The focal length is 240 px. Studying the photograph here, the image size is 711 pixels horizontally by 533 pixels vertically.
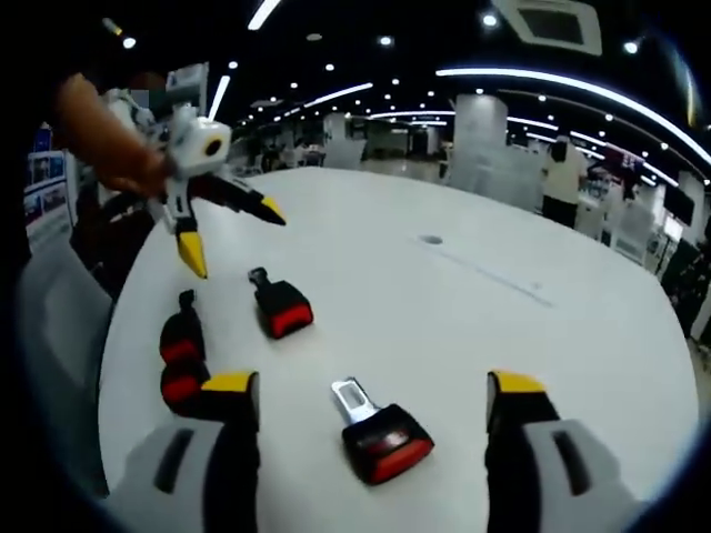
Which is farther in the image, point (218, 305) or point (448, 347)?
point (218, 305)

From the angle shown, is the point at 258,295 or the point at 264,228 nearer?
the point at 258,295

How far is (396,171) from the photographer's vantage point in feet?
17.29

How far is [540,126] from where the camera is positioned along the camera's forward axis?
368.7 centimetres

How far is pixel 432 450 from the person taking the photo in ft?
0.42

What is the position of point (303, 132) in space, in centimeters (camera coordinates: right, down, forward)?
(-160.8, -372.6, 532.8)

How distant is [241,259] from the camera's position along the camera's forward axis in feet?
1.23

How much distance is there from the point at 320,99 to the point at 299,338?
21.589 ft

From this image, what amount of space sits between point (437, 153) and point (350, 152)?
14.977 feet

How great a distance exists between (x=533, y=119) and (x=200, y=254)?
6.73 meters

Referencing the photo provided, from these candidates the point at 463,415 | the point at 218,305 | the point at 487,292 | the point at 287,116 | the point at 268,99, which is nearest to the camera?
the point at 463,415

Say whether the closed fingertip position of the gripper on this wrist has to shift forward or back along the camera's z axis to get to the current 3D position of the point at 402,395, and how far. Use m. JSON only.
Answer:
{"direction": "forward", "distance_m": 0.046}

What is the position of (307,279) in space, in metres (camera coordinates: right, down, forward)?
(-0.079, 0.010, 0.321)

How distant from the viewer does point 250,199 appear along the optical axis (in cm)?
24.5

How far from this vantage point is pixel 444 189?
3.001ft

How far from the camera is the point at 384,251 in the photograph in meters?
0.40

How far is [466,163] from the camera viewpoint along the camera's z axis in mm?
1041

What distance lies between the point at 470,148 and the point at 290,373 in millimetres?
1260

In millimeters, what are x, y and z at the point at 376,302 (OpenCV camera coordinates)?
(14, 37, 279)

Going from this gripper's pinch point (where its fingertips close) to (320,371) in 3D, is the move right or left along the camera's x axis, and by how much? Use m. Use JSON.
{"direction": "left", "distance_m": 0.043}

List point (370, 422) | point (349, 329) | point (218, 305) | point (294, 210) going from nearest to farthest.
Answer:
point (370, 422) < point (349, 329) < point (218, 305) < point (294, 210)

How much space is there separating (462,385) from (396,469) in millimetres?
102

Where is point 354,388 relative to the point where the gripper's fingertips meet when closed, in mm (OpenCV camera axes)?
(-11, 33, 49)

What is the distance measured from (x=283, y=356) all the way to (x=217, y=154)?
9.29 inches

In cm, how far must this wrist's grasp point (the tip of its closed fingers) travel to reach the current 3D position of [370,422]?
3.5

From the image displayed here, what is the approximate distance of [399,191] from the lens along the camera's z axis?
0.82 meters

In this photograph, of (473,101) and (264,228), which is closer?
(264,228)
